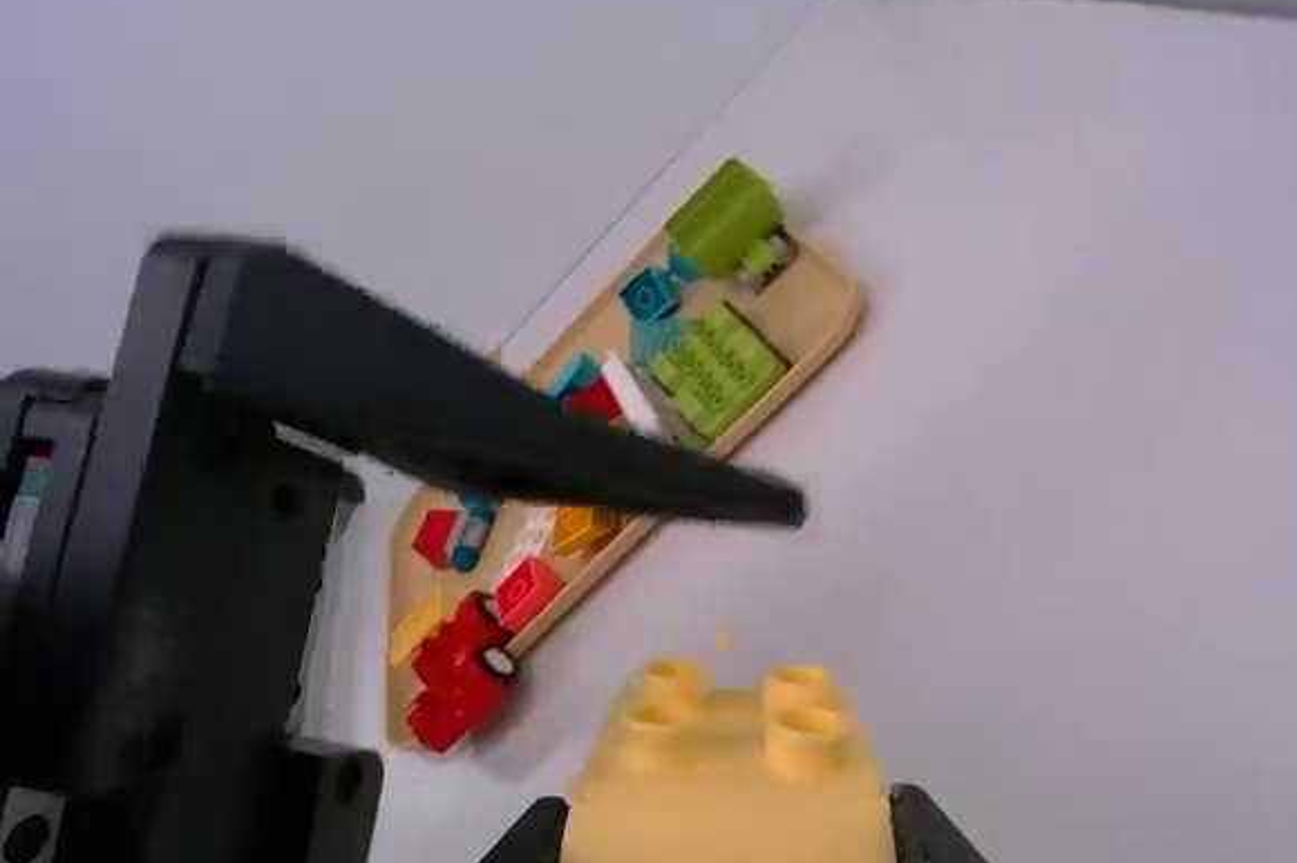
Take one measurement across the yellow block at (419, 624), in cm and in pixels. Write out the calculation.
Physical size ≈ 5.8 cm
Opposite edges: (388, 656), (450, 595)
Size in pixels = √((450 - 388)² + (656 - 595)²) = 87 px
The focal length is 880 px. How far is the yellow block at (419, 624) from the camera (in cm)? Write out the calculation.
Distance from the camera = focal length · physical size / size in pixels = 880 · 5.8 / 87 = 58.7 cm
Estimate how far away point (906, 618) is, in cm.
33.0
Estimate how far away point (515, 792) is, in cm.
43.4
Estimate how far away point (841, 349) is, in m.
0.448
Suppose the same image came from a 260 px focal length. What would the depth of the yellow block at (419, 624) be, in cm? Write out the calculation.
Distance from the camera = focal length · physical size / size in pixels = 260 · 5.8 / 87 = 17.3 cm
